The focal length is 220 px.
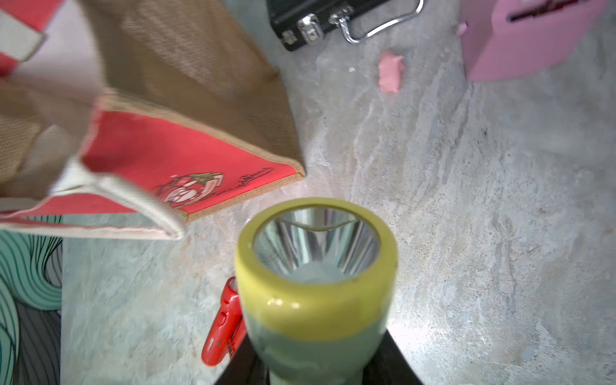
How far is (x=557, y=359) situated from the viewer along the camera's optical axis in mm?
218

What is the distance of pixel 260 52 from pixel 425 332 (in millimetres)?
400

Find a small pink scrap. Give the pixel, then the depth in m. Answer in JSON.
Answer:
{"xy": [390, 74], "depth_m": 0.283}

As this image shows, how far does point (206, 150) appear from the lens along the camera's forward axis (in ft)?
0.689

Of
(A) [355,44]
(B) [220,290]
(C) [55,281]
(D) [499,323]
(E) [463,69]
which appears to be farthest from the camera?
(C) [55,281]

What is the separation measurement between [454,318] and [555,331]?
0.294 feet

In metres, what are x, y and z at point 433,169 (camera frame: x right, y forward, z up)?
(0.153, 0.275, 0.024)

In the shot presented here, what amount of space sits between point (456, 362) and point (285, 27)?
0.455 metres

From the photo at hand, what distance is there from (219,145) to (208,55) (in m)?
0.097

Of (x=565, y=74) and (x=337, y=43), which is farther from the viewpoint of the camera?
(x=337, y=43)

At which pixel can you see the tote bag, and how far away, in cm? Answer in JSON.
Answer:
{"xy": [159, 146], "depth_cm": 17.7}

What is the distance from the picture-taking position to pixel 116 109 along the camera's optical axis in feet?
0.420

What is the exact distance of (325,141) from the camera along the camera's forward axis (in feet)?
1.074

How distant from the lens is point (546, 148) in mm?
240

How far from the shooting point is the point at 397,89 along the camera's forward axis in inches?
11.39

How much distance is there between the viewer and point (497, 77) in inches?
9.99

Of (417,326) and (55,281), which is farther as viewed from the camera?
(55,281)

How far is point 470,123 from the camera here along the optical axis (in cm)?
26.7

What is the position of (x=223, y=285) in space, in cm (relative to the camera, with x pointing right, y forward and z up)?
(-14.9, 36.1, -14.8)
